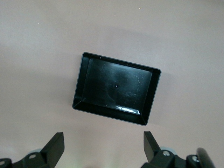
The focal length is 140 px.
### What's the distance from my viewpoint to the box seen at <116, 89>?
65.6 cm

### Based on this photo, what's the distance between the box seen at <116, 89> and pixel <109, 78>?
6.0 cm

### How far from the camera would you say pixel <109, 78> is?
65.1 cm

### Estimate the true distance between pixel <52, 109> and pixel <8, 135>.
28.6 cm

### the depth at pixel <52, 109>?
68.5 cm

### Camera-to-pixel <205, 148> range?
66.4 cm

